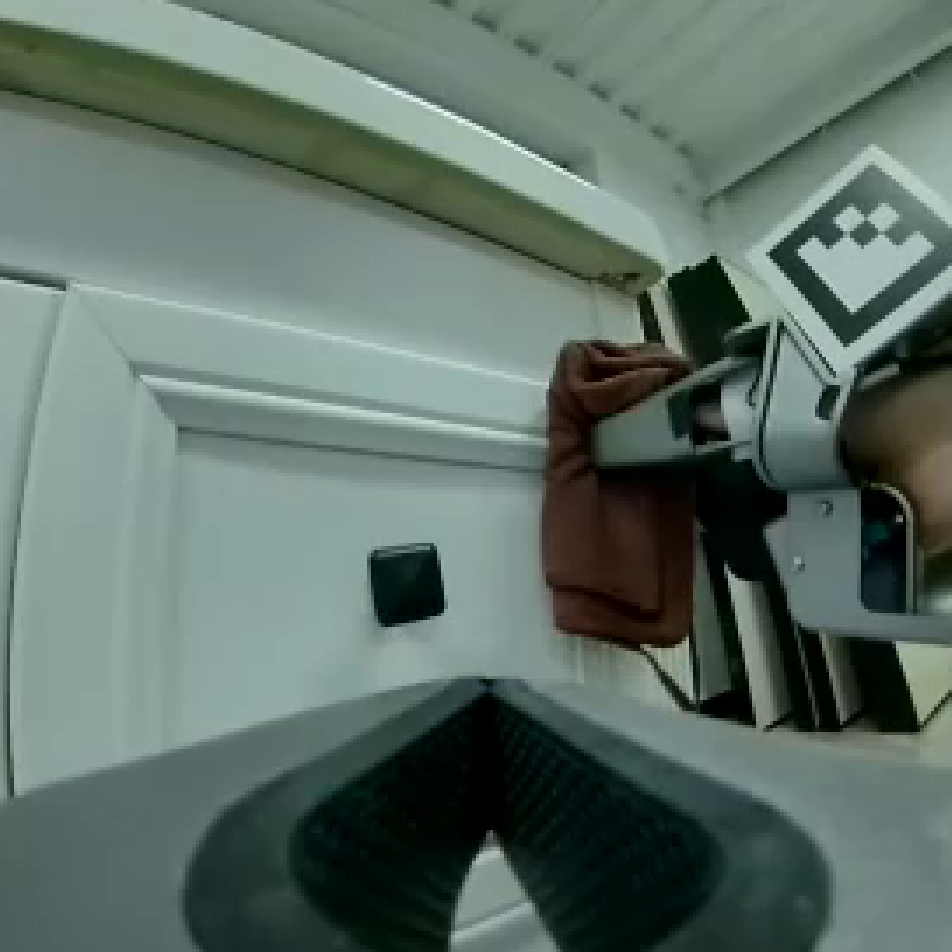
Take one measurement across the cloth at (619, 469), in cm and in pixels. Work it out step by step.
Real span ≈ 15.1 cm
Edges: (619, 344), (619, 645)
Span in pixels = 645 − 344 = 301 px
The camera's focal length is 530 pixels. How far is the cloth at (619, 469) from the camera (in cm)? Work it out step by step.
Distance = focal length × real span ÷ span in pixels = 530 × 15.1 ÷ 301 = 26.6 cm
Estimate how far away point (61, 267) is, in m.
0.176
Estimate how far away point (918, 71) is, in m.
1.813
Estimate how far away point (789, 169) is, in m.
2.341
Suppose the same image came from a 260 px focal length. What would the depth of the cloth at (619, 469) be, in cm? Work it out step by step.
Distance = focal length × real span ÷ span in pixels = 260 × 15.1 ÷ 301 = 13.0 cm
